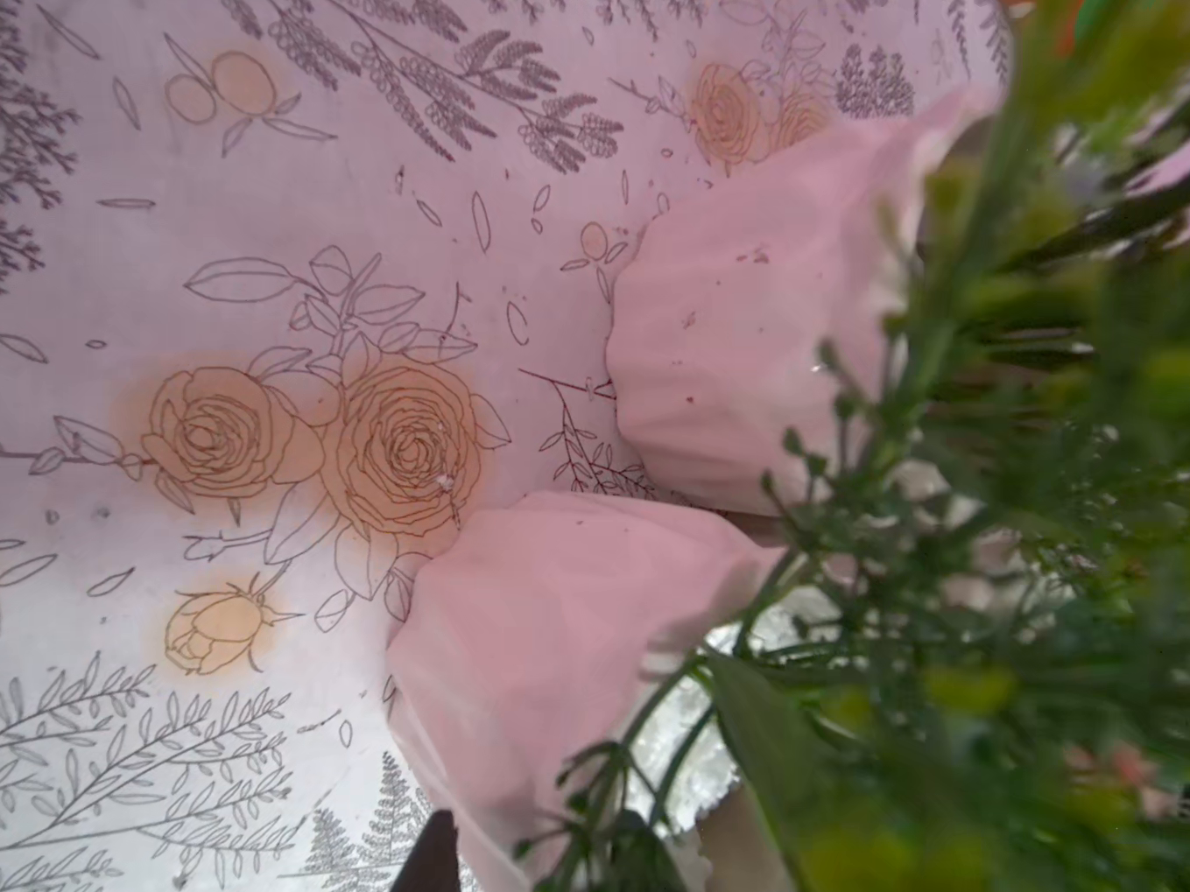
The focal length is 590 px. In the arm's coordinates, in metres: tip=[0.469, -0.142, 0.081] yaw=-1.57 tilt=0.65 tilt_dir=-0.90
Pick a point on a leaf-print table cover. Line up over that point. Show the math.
Leaf-print table cover: at (178, 244)
Spot straight below the gripper: (543, 828)
Gap right in the picture ≈ -0.046 m
Gap up in the picture ≈ 0.096 m
Picture right, in the arm's axes = (cos(yaw), sin(yaw)) = (cos(-1.57), sin(-1.57)) = (0.001, -1.000)
Picture up, in the arm's axes = (-sin(yaw), cos(yaw)) = (1.000, 0.001)
Move = gap right × picture right + gap up × picture up = -0.046 × (0.001, -1.000) + 0.096 × (1.000, 0.001) = (0.096, 0.046) m
Target = tip + move = (0.469, -0.142) + (0.096, 0.046) = (0.565, -0.096) m
Length of the move = √(0.096² + 0.046²) = 0.106 m
Lined up to begin with (within 0.02 m)? 0.106 ≥ 0.02, so no
